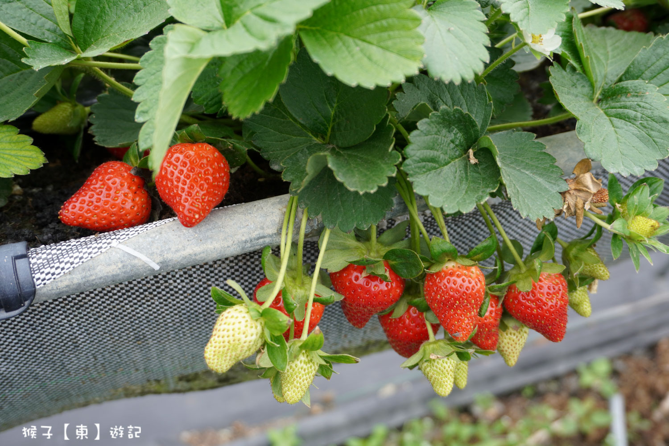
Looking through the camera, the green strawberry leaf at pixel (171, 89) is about 27.1 centimetres away.
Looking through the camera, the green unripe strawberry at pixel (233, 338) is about 32.3 centimetres away.
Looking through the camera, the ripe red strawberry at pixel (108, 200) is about 38.6 centimetres away.
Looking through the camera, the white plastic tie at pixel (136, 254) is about 35.4 centimetres away.
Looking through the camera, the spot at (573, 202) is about 38.7 centimetres away.
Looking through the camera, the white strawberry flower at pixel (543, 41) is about 36.0 centimetres away.
